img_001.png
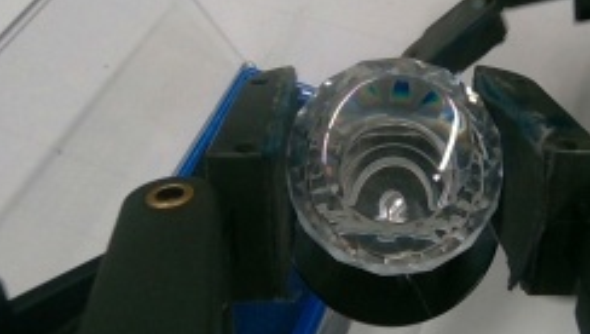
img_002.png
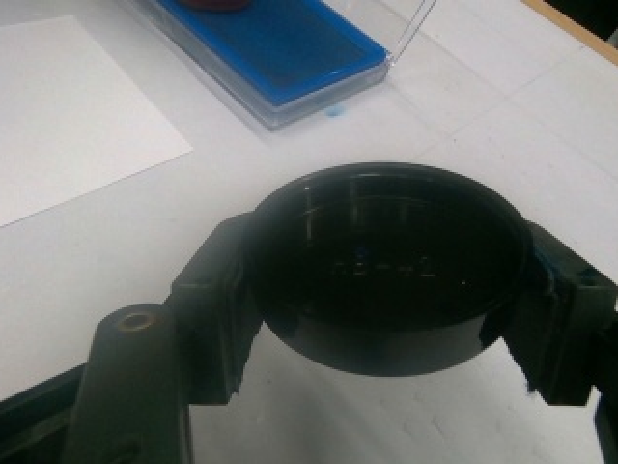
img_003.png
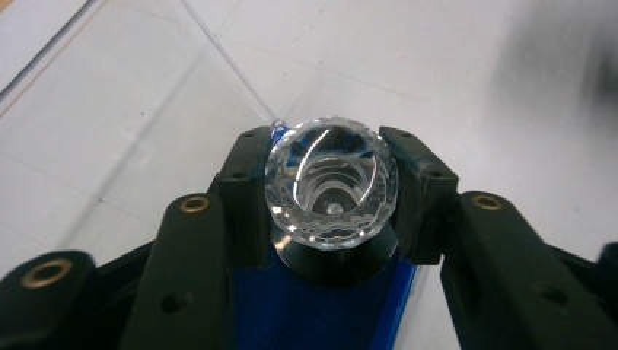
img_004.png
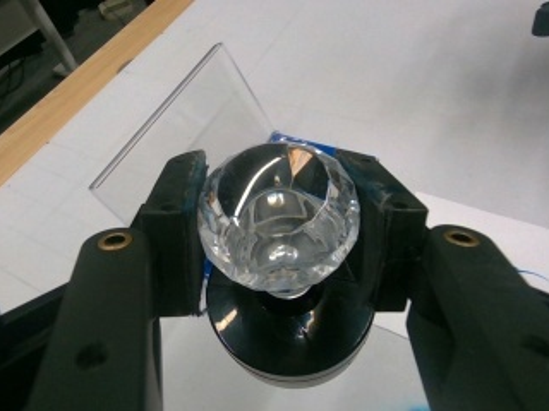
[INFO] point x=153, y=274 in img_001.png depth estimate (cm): 6.5
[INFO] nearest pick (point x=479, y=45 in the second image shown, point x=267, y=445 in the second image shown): point x=267, y=445 in the second image shown
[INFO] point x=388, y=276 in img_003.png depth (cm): 12.4
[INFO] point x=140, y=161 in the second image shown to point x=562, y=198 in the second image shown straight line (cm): 20.7
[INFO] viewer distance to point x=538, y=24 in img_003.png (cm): 19.0
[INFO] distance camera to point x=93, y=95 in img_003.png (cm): 18.7
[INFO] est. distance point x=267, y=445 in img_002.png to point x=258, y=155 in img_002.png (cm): 11.5
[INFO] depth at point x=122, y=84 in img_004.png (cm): 39.8
